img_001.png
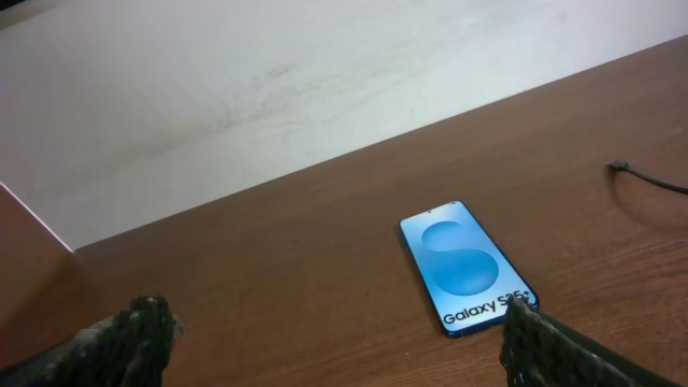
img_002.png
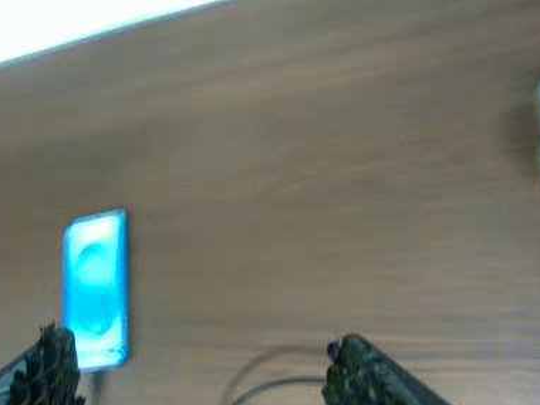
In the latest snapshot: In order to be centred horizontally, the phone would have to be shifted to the right.
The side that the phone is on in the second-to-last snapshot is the right.
